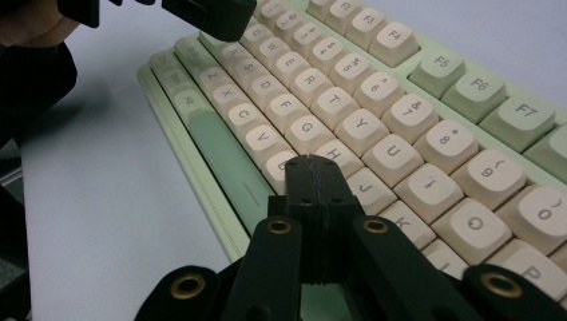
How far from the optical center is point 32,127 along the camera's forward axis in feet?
0.70

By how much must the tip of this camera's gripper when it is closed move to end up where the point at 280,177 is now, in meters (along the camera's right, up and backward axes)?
(-0.010, -0.001, -0.009)

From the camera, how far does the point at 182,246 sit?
14.3 cm

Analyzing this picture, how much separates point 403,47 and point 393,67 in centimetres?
1.0

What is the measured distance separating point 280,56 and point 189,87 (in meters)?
0.06

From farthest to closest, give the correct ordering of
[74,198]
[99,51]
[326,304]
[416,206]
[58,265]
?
[99,51]
[74,198]
[58,265]
[416,206]
[326,304]

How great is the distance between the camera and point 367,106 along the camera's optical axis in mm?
134

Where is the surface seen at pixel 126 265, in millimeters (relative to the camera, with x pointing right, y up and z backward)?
(-77, -52, -142)

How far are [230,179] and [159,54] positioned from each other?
11.5 centimetres

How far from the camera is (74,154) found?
0.19m

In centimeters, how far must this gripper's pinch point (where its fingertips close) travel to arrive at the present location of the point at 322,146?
1.9

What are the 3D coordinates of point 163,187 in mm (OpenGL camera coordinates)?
(-67, -16, -164)

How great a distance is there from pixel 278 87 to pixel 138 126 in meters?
0.11

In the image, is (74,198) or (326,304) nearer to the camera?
(326,304)

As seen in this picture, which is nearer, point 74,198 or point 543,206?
point 543,206

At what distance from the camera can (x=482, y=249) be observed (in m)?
0.09

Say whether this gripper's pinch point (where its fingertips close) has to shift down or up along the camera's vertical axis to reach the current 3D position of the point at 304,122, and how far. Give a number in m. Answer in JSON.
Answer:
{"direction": "up", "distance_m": 0.024}

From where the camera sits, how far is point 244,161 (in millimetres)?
131

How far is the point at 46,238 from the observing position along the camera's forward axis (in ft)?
0.52

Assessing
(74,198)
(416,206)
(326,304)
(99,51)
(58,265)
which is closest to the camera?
(326,304)

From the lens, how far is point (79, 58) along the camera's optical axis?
0.26m

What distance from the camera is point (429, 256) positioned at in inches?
3.72

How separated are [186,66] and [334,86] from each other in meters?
0.10

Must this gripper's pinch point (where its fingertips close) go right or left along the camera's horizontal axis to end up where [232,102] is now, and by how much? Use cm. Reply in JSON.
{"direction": "left", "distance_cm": 3.5}

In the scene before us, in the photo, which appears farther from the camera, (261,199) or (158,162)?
(158,162)

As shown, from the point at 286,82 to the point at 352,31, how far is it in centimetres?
4.6

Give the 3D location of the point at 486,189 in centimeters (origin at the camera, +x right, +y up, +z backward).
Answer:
(7.0, -1.0, -10.0)
